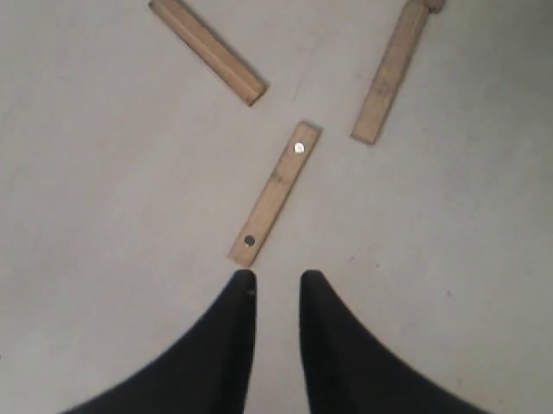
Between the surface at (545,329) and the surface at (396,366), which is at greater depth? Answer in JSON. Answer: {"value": "surface at (545,329)"}
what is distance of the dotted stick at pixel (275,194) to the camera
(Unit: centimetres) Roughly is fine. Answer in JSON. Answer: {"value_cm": 31}
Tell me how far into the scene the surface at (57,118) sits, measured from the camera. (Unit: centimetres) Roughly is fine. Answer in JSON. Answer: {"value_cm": 32}
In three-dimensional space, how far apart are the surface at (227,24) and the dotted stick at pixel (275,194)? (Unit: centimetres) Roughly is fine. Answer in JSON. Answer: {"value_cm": 14}
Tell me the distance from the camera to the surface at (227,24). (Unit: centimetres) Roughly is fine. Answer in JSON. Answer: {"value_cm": 33}
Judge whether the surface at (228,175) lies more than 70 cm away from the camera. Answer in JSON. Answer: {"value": false}
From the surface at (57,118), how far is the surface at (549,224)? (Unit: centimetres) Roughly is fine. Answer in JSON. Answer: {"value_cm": 36}
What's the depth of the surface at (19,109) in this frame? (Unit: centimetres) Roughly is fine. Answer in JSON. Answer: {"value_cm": 33}
